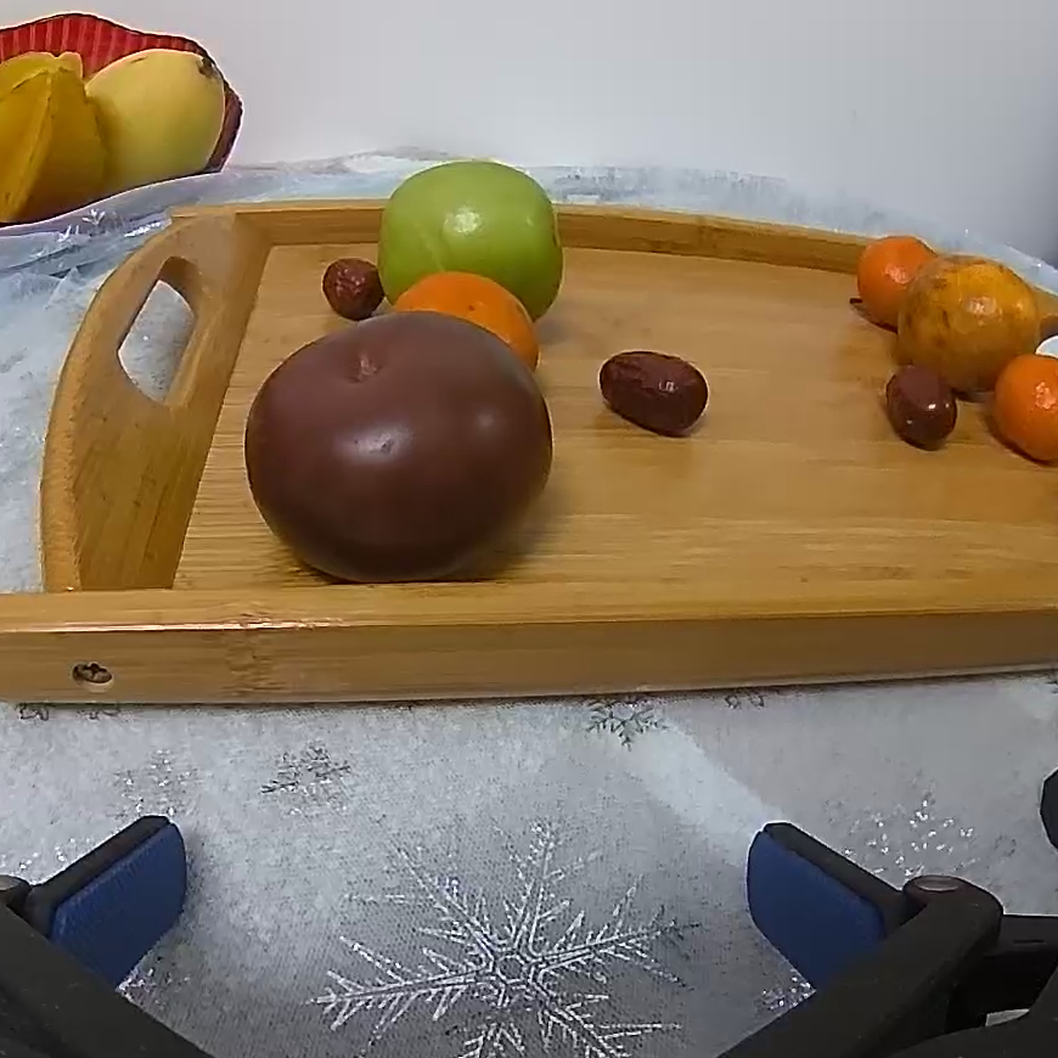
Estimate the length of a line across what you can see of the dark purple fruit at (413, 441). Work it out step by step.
Actual size ≈ 6.3 cm
Edge pixels: (264, 516), (534, 381)
Size in pixels = √((534 - 264)² + (516 - 381)²) = 302 px
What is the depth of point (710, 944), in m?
0.15
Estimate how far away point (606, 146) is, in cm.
61.9
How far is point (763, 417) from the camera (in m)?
0.26
